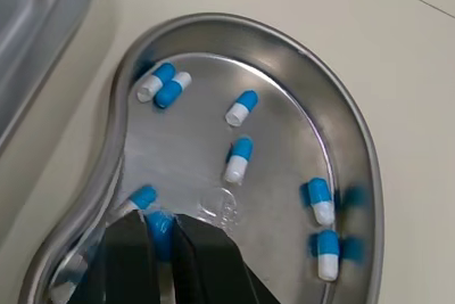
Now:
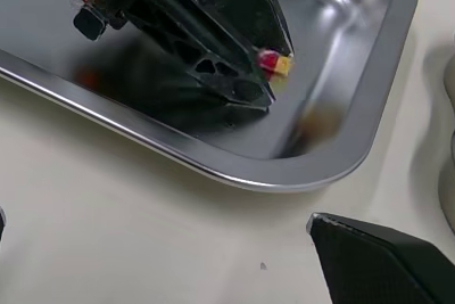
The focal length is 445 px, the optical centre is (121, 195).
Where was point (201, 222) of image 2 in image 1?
out of view
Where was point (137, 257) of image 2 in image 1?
out of view
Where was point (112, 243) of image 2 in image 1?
out of view
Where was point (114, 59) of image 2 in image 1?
out of view
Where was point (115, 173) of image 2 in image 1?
out of view
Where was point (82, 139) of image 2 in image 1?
out of view
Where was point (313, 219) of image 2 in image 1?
on the gripper
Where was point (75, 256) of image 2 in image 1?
out of view
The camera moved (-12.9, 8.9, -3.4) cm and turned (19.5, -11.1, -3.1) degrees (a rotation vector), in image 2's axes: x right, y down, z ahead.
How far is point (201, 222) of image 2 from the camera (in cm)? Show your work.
In image 1: out of view, so can't triangulate
Depth by eye ≈ 16.9 cm
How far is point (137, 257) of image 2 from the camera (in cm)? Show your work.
In image 1: out of view, so can't triangulate
Depth by eye ≈ 15.9 cm
